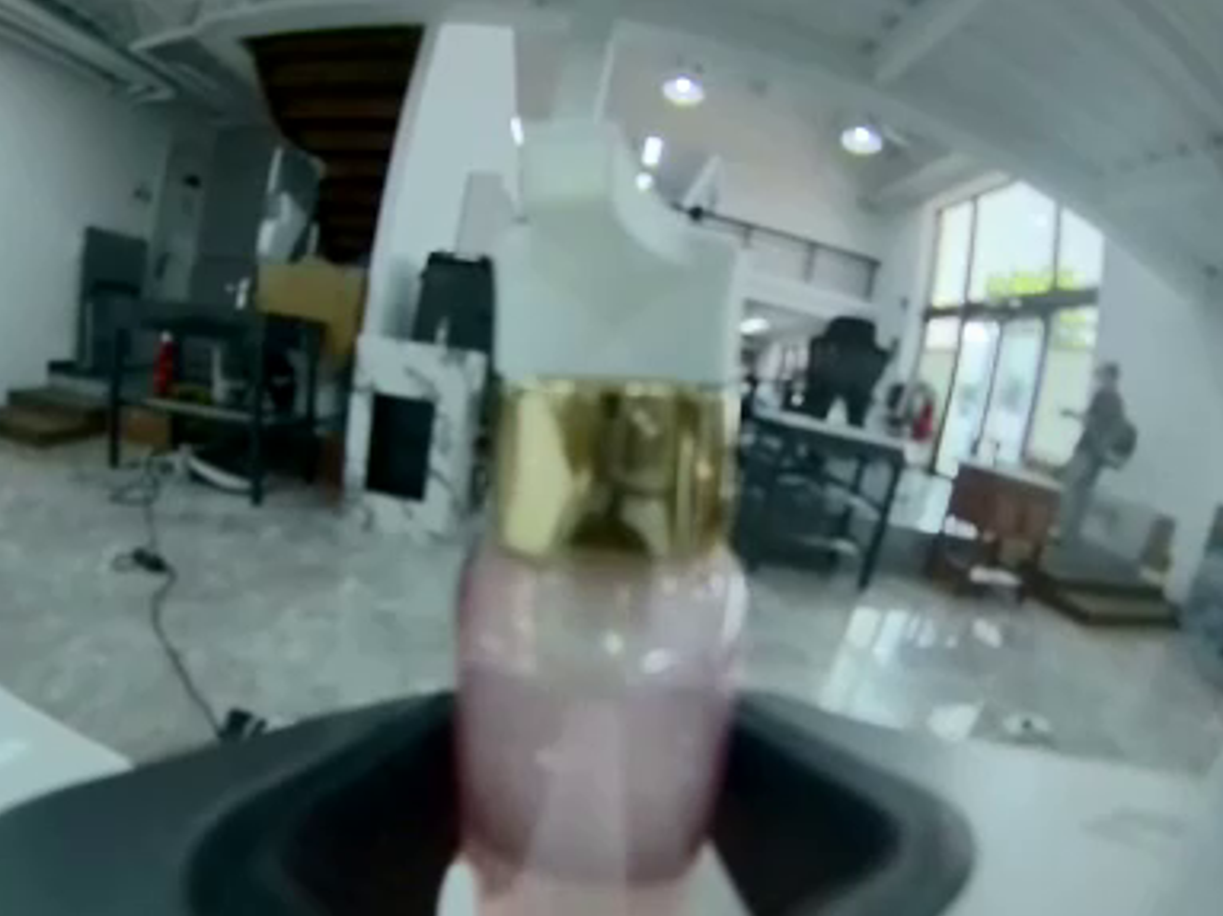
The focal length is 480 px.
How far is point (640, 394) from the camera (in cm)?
6.5
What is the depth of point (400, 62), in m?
2.520
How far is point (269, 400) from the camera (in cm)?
249.7
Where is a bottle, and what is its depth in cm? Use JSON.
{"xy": [598, 630], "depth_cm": 6.5}
